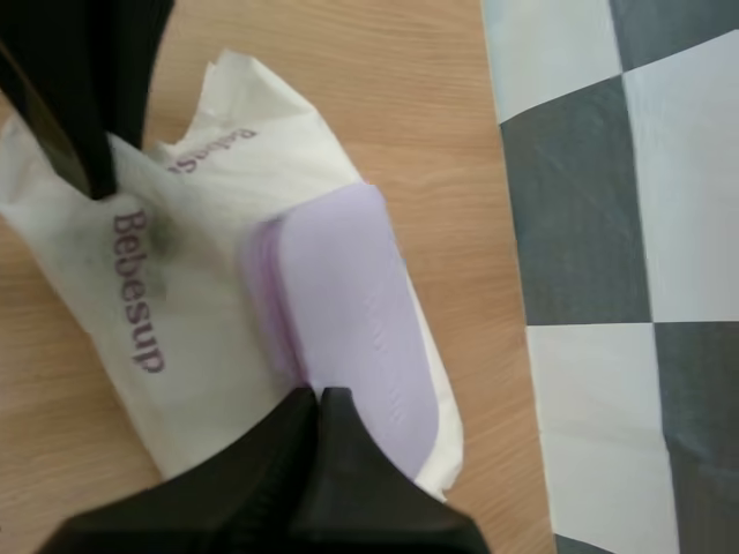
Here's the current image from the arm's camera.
(1) Given the purple lid at pixel (358,299) and pixel (308,414), return the one closer to the camera. Return JSON.
Solution: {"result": "pixel (308,414)"}
(2) Guess how far pixel (422,169) is from the lens. Report lengths in centimeters. Return JSON.
Solution: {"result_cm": 28.5}
(3) Estimate, in the real 3D scene, the distance from pixel (422,169) to the purple lid at pixel (358,299). Report lengths in centimeters. Return JSON.
Solution: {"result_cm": 18.1}
(4) Could you figure out which of pixel (528,199) and pixel (387,470) is farther away? Return JSON.
Solution: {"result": "pixel (528,199)"}
